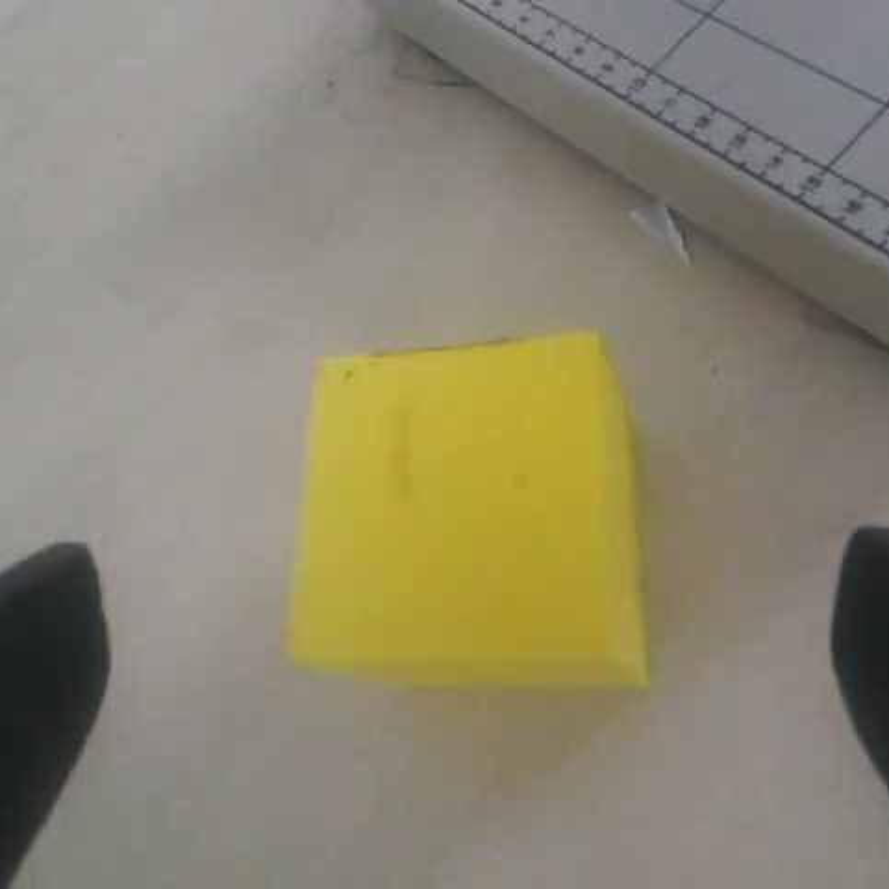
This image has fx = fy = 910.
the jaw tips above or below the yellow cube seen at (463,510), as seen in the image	below
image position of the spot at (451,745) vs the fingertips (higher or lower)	lower
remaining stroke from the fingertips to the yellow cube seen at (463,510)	4.7 cm
